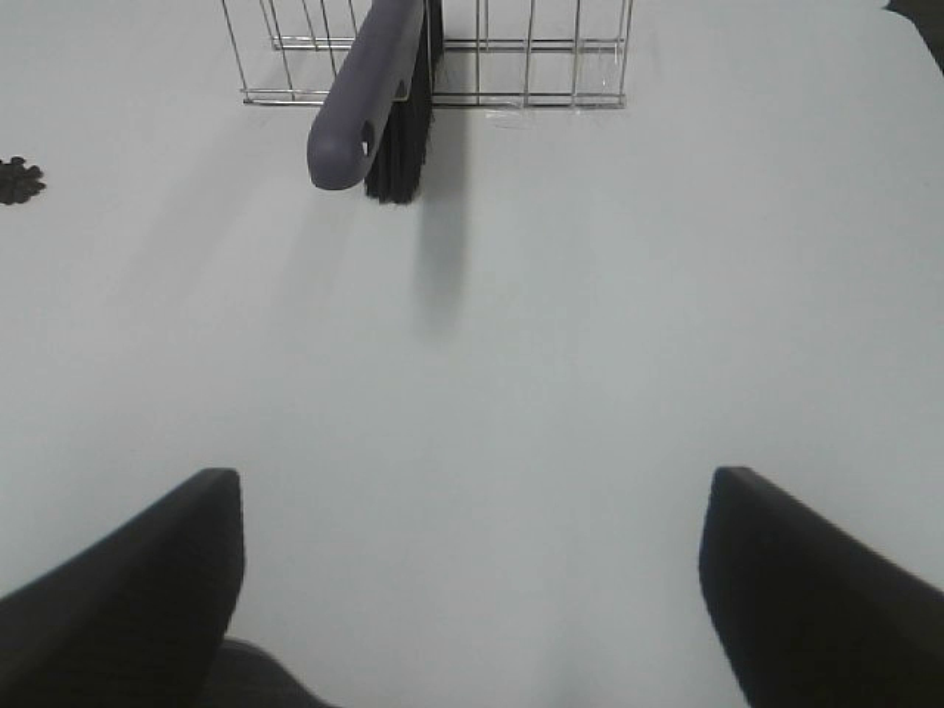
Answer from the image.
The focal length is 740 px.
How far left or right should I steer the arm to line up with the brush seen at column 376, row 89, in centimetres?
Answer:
From here, 4.2 cm to the left.
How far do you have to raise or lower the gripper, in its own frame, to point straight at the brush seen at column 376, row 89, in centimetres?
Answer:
Move 5.2 cm up.
